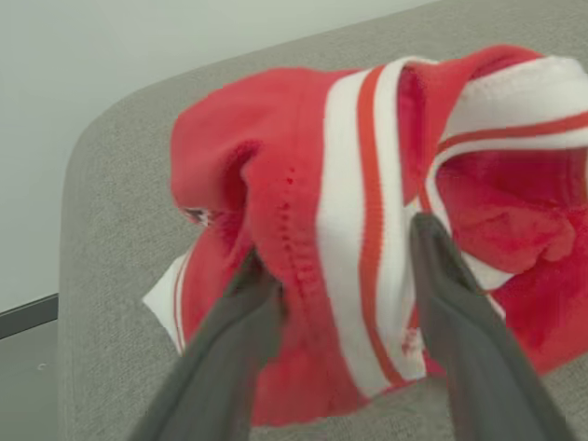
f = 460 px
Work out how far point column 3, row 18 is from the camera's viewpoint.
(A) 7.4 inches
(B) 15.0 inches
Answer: B
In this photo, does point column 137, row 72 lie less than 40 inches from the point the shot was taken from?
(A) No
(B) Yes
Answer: B
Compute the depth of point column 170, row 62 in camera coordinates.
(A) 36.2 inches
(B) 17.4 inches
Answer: B
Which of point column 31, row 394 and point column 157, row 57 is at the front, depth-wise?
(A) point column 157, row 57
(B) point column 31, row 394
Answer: A
